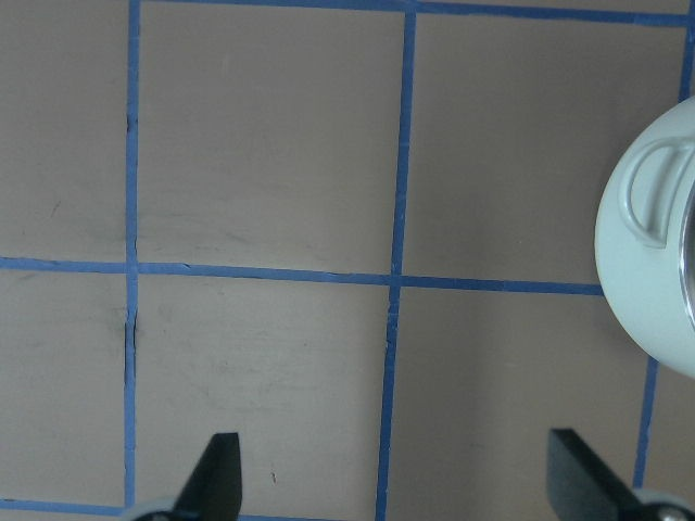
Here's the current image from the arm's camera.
Quick one: fingertip distance to the pot handle at (649, 239)?
Answer:
Roughly 0.274 meters.
